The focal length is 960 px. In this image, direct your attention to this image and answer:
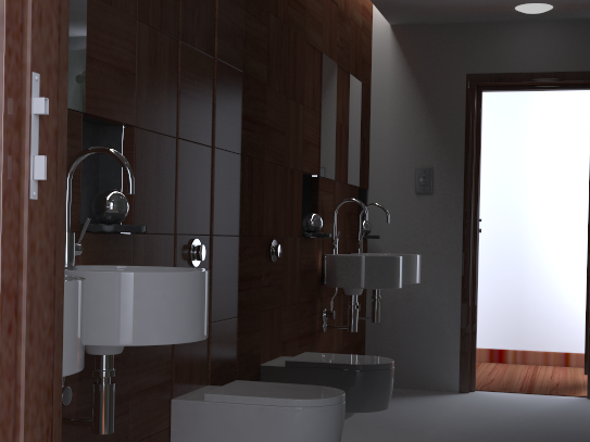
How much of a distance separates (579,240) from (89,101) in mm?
1801

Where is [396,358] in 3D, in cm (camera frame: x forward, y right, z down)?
(359, 38, 52)

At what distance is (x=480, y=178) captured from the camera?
3.52 meters

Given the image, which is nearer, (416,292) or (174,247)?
(174,247)

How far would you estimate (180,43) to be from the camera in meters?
3.20

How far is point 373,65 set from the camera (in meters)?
3.64

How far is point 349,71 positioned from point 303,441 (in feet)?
4.66

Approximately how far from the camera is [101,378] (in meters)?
2.36

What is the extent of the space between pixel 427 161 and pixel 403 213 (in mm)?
212

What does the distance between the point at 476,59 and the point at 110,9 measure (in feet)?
4.69

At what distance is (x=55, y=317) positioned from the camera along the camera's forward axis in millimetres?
1155

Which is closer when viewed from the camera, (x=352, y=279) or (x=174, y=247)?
(x=174, y=247)

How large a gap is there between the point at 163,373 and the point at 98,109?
92cm

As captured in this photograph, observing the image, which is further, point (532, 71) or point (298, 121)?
point (298, 121)

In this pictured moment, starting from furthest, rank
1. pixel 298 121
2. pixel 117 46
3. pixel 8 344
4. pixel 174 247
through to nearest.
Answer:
1. pixel 298 121
2. pixel 174 247
3. pixel 117 46
4. pixel 8 344

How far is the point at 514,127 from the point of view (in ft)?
11.4

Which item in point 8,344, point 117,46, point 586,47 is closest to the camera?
point 8,344

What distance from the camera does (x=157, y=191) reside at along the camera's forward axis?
3040mm

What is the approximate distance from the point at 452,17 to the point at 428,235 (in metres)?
0.81

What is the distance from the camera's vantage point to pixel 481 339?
350 cm

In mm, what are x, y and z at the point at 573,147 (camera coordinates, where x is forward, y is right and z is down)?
(3429, 994, -264)

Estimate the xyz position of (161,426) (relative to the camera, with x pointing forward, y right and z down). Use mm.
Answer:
(3094, -430, 661)

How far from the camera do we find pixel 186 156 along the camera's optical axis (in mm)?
3254
